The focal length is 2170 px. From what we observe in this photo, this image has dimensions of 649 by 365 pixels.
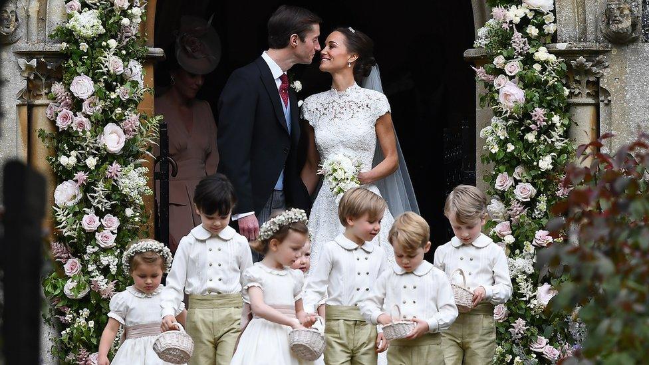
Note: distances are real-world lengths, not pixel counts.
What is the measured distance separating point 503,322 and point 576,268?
746 cm

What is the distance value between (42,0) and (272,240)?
3.76 meters

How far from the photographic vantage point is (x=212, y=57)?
56.8 feet

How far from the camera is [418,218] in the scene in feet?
33.7

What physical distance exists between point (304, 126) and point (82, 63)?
5.03ft

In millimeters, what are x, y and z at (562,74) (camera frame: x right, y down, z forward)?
(1499, -677, 13648)

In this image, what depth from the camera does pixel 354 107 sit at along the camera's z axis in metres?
13.7

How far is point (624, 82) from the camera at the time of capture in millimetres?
13625

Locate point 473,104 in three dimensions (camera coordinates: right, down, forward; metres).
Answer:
(1.31, -0.68, 19.11)

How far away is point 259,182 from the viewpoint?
1300 cm

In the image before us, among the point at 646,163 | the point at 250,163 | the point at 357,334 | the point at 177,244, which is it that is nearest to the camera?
the point at 646,163

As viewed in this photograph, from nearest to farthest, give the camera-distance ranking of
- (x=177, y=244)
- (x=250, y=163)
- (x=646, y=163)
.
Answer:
(x=646, y=163), (x=250, y=163), (x=177, y=244)

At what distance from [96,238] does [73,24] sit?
1.33 metres

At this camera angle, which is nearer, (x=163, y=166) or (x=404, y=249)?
(x=404, y=249)

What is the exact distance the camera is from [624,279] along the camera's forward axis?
5906 millimetres

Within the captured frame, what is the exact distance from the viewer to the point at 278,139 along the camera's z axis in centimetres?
1311

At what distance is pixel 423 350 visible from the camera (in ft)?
33.4

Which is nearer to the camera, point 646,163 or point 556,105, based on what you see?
point 646,163

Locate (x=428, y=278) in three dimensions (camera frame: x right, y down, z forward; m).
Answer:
(0.49, 0.45, 10.26)

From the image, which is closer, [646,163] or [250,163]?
[646,163]

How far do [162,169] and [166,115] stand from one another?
2.81 m

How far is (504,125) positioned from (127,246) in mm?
2485

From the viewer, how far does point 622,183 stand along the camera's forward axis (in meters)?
6.30
